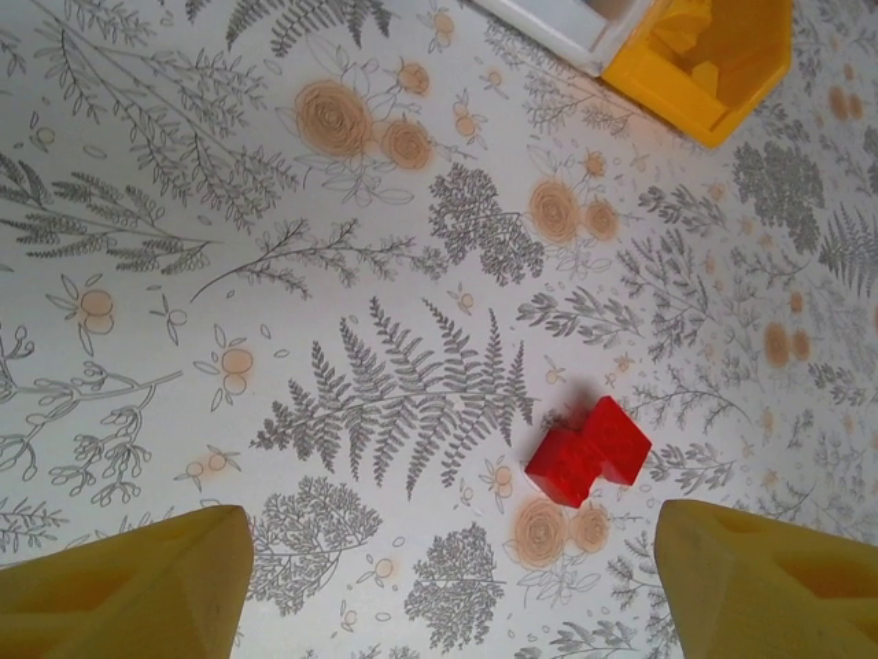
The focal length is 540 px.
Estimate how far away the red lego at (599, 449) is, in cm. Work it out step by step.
Physical size ≈ 6.7 cm
Endpoints: (549, 494), (631, 422)
Size in the image = √((631 - 549)² + (494 - 422)²) = 109 px
Depth = focal length · physical size / size in the image = 540 · 6.7 / 109 = 33.2 cm
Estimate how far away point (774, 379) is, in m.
0.450
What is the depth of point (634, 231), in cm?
37.6
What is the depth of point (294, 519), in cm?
24.0
